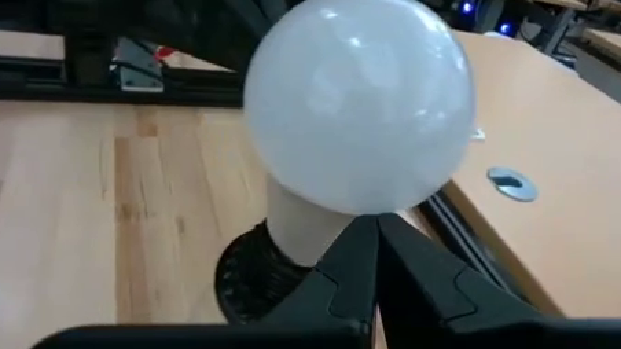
Operator: Which lies at the greater depth: the surface at (261, 11) or the surface at (289, 177)?
Robot: The surface at (261, 11).
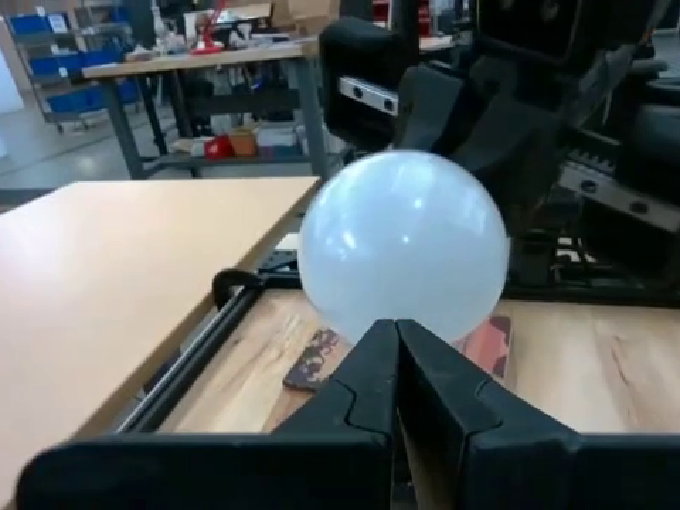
Operator: Which lies at the greater depth: the surface at (94, 370) or the surface at (262, 80)?
Robot: The surface at (262, 80).
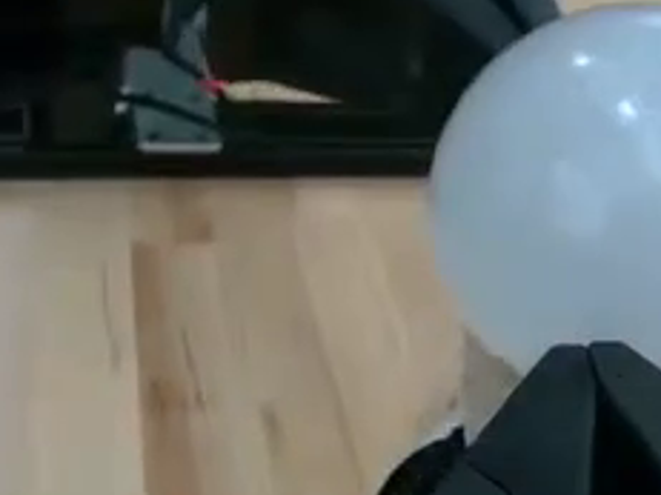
Operator: Which lies at the greater depth: the surface at (361, 304) or the surface at (510, 261)?
Robot: The surface at (361, 304).
